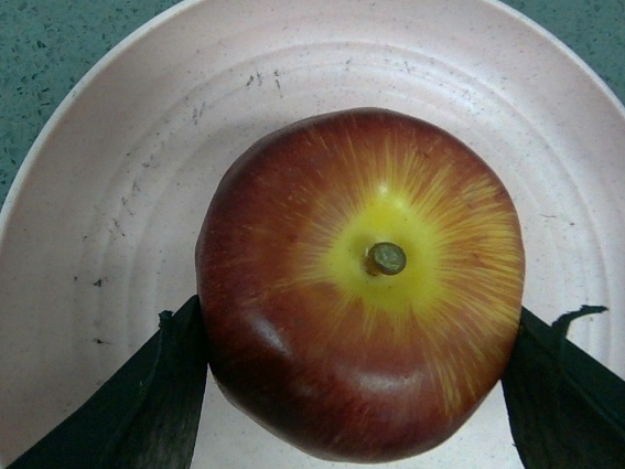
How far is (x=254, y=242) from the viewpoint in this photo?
0.271ft

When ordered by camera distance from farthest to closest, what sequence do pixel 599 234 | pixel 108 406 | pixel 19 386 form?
pixel 599 234, pixel 19 386, pixel 108 406

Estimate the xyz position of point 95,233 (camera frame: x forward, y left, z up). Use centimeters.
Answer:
(13.0, 6.5, 0.0)

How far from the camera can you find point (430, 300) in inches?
3.28

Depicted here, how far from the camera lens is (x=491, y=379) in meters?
0.085

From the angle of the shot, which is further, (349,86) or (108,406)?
(349,86)

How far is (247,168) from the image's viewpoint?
0.295 ft

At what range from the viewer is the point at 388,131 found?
89 mm

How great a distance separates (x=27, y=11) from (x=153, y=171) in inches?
2.99

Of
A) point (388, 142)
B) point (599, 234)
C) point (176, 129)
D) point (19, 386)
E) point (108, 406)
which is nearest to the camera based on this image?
point (108, 406)

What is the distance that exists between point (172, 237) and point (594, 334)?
15.6 cm

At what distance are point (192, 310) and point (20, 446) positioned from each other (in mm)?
66

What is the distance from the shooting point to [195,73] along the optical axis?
13.7cm

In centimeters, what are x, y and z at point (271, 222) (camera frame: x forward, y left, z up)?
(8.3, 0.8, 0.2)

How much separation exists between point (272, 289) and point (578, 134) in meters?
0.142

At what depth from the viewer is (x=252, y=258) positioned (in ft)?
0.269

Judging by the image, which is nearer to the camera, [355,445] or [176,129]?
[355,445]

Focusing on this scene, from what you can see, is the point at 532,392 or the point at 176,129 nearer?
the point at 532,392

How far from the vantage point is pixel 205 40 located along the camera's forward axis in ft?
0.441

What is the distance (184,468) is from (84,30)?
14.6 cm

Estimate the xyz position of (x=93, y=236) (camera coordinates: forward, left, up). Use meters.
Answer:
(0.130, 0.066, -0.001)

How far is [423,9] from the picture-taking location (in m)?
0.150

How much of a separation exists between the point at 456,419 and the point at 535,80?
13.1cm
